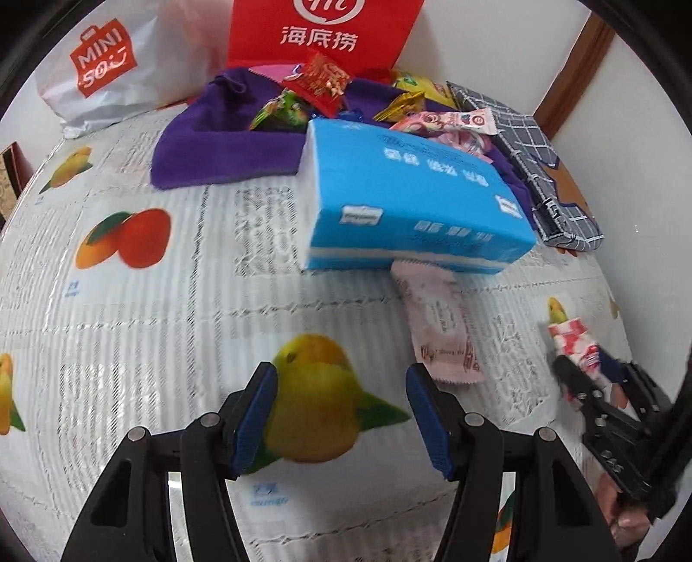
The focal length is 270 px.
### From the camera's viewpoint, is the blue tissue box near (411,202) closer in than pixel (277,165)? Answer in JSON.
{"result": true}

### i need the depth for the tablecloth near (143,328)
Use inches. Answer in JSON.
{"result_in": 4}

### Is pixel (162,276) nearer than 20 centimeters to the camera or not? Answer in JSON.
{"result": true}

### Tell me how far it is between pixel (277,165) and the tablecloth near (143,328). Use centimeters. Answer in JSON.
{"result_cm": 14}

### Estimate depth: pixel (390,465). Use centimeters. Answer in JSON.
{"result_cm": 11}

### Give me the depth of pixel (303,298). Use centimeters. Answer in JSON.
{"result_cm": 14}

